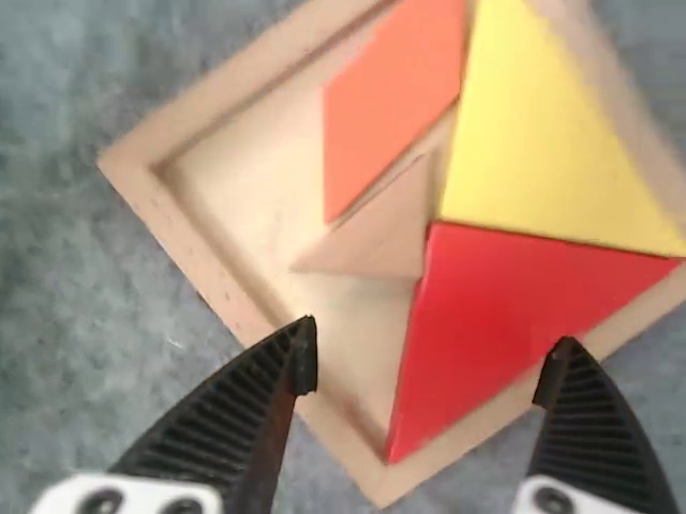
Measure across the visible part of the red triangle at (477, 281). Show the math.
True size ~ 4.8 cm
Edge pixels: (437, 222), (534, 363)
Size in the image = sqrt((534 - 437)**2 + (363 - 222)**2) = 171 px
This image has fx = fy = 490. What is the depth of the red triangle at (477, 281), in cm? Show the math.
Distance from the camera = focal length * true size / size in the image = 490 * 4.8 / 171 = 13.8 cm
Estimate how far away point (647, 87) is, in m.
0.135
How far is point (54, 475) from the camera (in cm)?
14.4
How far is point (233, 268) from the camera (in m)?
0.135
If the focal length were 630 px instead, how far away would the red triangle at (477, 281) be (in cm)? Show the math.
Distance from the camera = focal length * true size / size in the image = 630 * 4.8 / 171 = 17.7 cm
